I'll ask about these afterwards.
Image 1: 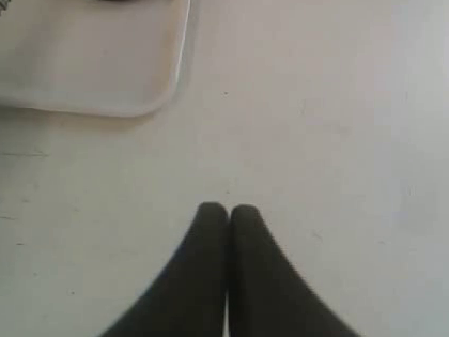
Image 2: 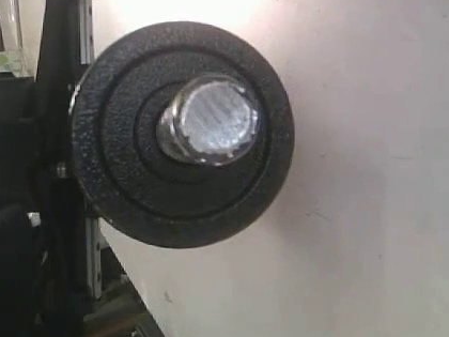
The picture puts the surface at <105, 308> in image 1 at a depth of 34.0 cm.
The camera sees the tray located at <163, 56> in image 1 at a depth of 39.2 cm.
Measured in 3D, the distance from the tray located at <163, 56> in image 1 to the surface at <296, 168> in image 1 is 13.1 cm.
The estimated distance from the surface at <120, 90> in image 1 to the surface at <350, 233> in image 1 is 19.0 cm.
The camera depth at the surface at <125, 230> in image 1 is 35.5 cm.
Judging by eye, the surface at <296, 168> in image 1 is 36.5 cm from the camera.
